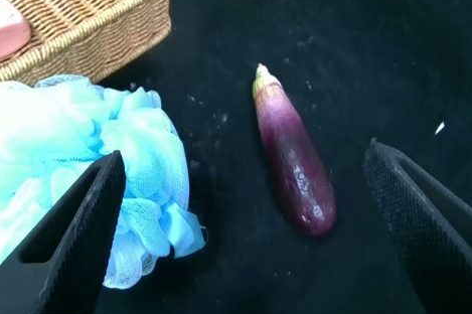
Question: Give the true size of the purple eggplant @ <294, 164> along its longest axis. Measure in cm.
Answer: Approx. 16.0 cm.

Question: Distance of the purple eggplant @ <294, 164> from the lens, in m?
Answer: Approx. 0.262 m.

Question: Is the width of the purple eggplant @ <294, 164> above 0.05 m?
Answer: No.

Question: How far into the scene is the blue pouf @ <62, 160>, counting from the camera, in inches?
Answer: Approx. 6.6 in.

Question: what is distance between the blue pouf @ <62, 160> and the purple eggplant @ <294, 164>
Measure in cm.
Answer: Approx. 17.0 cm.

